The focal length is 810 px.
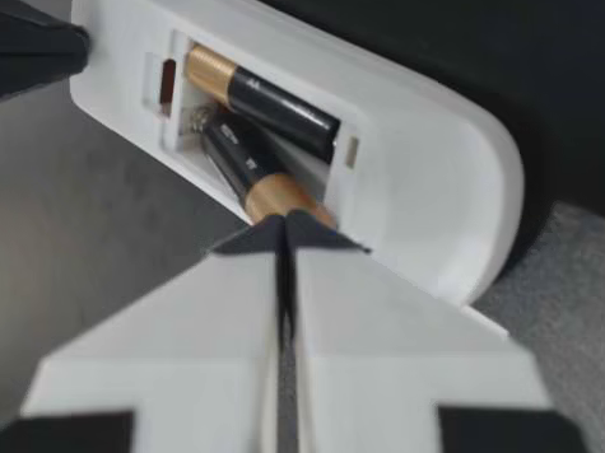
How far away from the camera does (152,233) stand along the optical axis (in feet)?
0.869

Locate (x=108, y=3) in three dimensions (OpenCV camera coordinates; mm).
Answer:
(-49, -57, 206)

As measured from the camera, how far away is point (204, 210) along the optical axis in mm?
242

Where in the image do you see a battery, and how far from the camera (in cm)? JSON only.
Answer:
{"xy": [251, 166], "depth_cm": 18.3}

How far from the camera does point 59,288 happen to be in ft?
1.054

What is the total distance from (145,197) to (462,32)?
13.1 centimetres

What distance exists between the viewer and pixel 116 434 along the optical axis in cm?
6.1

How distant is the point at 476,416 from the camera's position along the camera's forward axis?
0.204 ft

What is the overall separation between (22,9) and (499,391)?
0.174m

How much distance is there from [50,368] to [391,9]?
0.133 meters

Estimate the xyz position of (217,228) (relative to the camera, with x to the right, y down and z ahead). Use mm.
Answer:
(-25, 1, 240)

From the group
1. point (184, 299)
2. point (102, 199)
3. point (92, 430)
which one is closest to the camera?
point (92, 430)

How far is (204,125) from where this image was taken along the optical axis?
0.202 meters

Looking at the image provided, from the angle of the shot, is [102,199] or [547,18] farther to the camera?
[102,199]

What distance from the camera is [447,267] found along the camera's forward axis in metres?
0.166

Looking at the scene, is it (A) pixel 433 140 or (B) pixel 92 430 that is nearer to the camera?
(B) pixel 92 430

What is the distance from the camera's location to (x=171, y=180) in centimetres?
25.1

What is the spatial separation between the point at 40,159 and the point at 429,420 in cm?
27.4
